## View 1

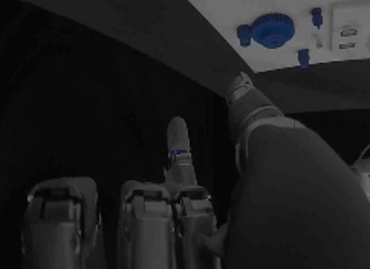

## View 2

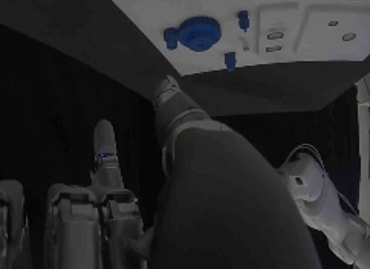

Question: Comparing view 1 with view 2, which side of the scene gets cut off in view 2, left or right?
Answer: Left.

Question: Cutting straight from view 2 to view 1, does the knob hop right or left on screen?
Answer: Right.

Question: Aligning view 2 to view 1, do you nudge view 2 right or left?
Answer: Right.

